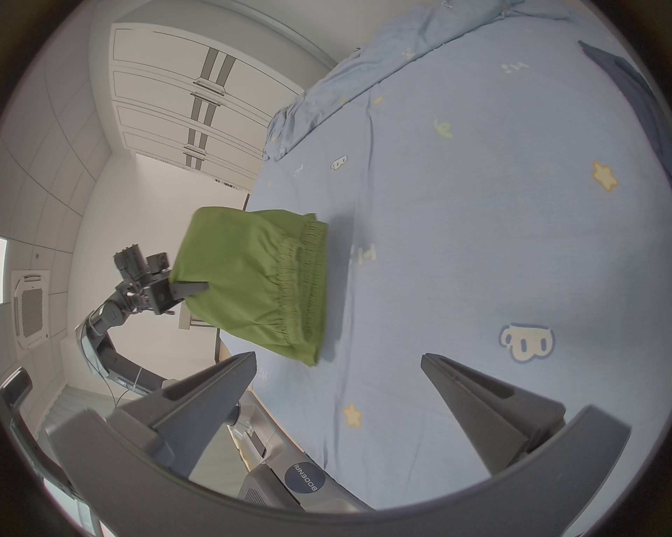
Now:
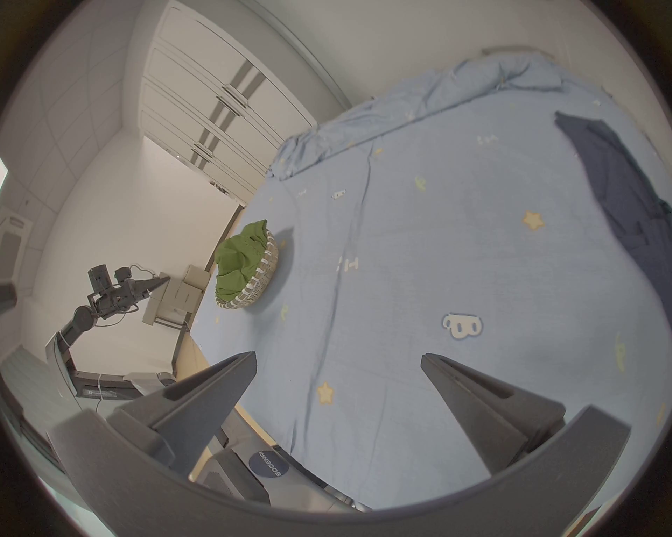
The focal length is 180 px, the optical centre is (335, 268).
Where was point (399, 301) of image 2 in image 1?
[437, 305]
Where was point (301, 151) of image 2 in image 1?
[291, 123]
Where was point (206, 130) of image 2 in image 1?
[191, 130]
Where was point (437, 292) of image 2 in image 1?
[492, 291]
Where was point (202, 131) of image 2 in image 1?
[188, 132]
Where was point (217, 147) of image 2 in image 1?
[208, 143]
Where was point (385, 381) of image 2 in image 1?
[422, 410]
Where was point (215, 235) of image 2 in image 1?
hidden
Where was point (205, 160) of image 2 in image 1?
[200, 160]
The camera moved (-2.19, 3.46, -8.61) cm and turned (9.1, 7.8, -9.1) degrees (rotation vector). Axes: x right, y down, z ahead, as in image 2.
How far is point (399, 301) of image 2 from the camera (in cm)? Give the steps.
Match in image 1: (437, 305)
Lens distortion: too large to triangulate
Estimated depth ≈ 26.9 cm
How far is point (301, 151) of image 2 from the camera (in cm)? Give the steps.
Match in image 1: (291, 123)
Lens distortion: too large to triangulate
Estimated depth ≈ 82.8 cm
